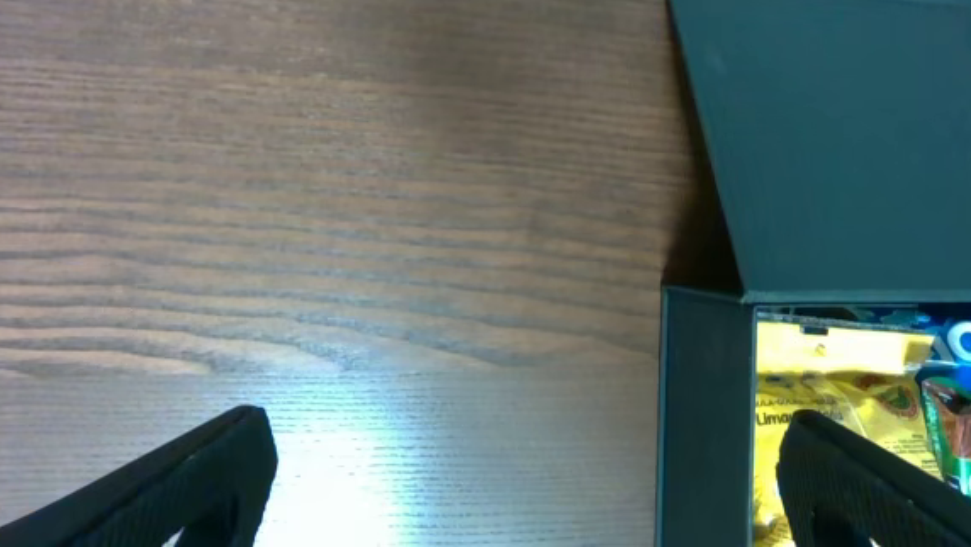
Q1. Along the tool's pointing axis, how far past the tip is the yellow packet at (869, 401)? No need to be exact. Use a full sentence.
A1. The forward distance from the fingertips along the gripper's pointing direction to the yellow packet at (869, 401) is 12 centimeters.

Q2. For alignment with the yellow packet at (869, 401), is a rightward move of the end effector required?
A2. yes

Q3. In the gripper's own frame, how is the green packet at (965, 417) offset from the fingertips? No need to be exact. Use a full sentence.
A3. The fingertips will meet the green packet at (965, 417) after a gripper-frame move of 19 centimeters right, 10 centimeters down and 11 centimeters forward.

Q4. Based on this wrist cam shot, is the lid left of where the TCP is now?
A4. no

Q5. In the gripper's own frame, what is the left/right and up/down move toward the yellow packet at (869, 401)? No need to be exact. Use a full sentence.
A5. The alignment correction needed for the yellow packet at (869, 401) in the gripper's frame is 16 centimeters right and 10 centimeters down.

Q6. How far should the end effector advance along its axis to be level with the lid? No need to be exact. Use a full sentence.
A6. To be level with the lid, the gripper must still advance 18 centimeters.

